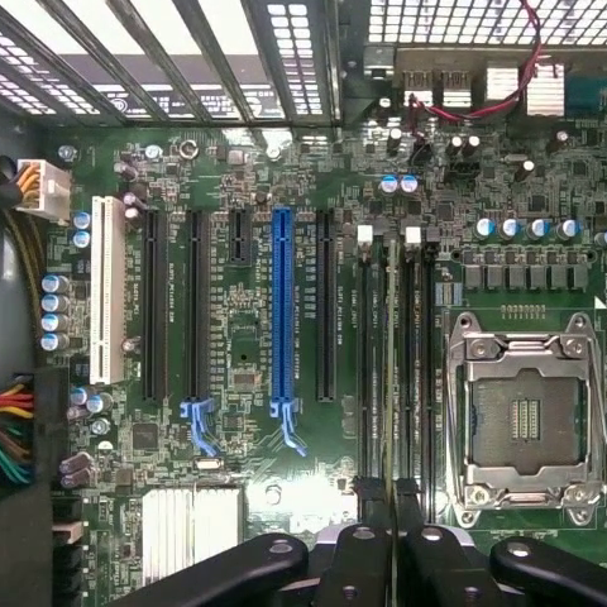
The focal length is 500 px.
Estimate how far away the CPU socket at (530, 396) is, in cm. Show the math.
Physical span ≈ 8.3 cm
Edges: (530, 333), (530, 507)
Span in pixels = 507 − 333 = 174 px
Depth = focal length × physical span ÷ span in pixels = 500 × 8.3 ÷ 174 = 23.9 cm
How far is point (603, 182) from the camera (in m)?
0.246
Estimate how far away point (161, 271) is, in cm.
23.8
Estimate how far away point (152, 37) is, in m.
0.168
